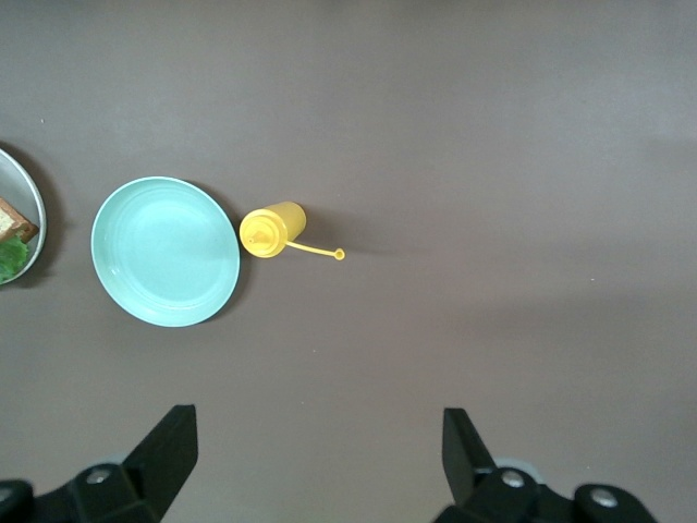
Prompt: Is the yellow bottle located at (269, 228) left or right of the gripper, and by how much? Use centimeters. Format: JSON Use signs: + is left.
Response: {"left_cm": 6.4}

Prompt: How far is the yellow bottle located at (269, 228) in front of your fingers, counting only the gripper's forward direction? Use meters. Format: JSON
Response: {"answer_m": 0.246}

